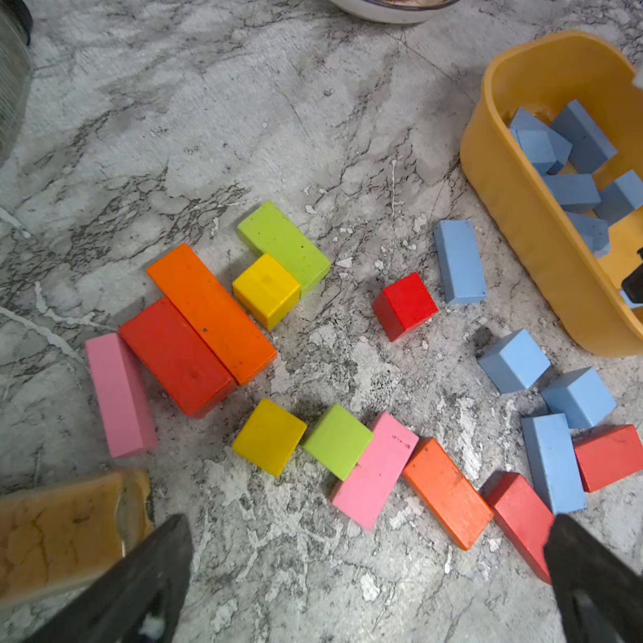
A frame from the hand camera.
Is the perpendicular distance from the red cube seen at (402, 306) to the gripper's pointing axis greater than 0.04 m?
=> no
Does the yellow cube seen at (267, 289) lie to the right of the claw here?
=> no
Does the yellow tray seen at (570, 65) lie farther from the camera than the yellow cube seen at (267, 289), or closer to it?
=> farther
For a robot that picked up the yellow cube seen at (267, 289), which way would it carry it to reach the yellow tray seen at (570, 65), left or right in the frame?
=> right
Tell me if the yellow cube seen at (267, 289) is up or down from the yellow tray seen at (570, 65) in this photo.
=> down
